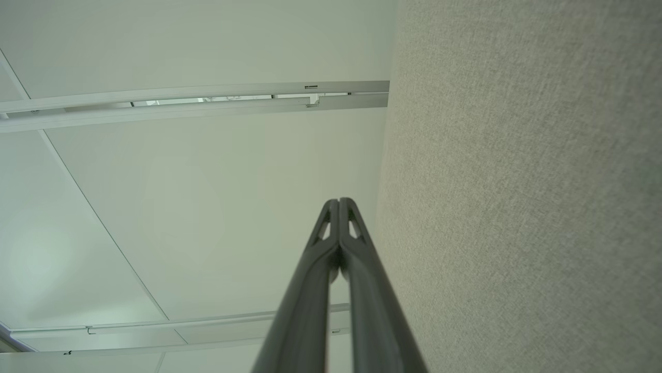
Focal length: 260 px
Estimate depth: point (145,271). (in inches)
The camera is 39.5 in from point (145,271).
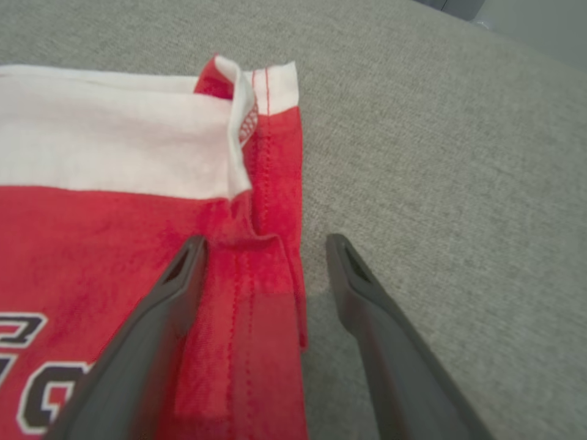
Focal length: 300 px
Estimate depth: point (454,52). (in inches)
The camera is 6.1 in from point (454,52).
